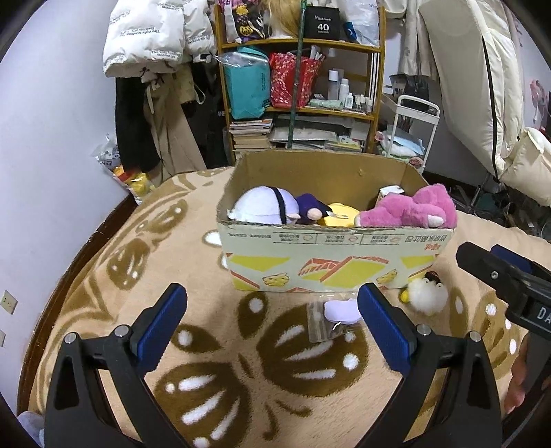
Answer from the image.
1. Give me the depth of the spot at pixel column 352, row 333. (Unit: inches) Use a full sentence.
In camera coordinates, the spot at pixel column 352, row 333 has a depth of 7.9 in.
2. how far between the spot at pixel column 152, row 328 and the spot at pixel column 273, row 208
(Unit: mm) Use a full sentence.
The spot at pixel column 152, row 328 and the spot at pixel column 273, row 208 are 149 mm apart.
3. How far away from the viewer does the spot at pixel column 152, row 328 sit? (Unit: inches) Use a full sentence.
The distance between the lens and the spot at pixel column 152, row 328 is 2.7 in.
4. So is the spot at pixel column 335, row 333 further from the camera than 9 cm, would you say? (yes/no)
Yes.
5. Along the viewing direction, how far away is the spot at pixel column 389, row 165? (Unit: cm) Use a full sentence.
The spot at pixel column 389, row 165 is at a depth of 26.4 cm.
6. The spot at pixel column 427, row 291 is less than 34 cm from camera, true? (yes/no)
Yes.
